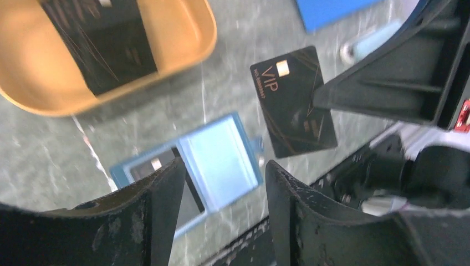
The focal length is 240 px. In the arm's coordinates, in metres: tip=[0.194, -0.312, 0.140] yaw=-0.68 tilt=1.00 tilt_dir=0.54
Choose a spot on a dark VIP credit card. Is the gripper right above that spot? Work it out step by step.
Dark VIP credit card: pixel (287, 77)
Where the gripper would land: (172, 151)
Offset right in the picture ~ 0.062 m
Offset up in the picture ~ 0.065 m
Picture right, in the arm's axes = (cos(yaw), sin(yaw)) = (cos(-0.68), sin(-0.68)) = (0.778, -0.629)
Picture up, in the arm's axes = (-sin(yaw), cos(yaw)) = (0.629, 0.778)
Move = offset right * picture right + offset up * picture up = 0.062 * (0.778, -0.629) + 0.065 * (0.629, 0.778) = (0.089, 0.012) m
New position = tip + move = (0.194, -0.312) + (0.089, 0.012) = (0.283, -0.300) m
Distance to move = sqrt(0.089**2 + 0.012**2) = 0.090 m
Lined up (within 0.02 m)? 0.090 >= 0.02, so no
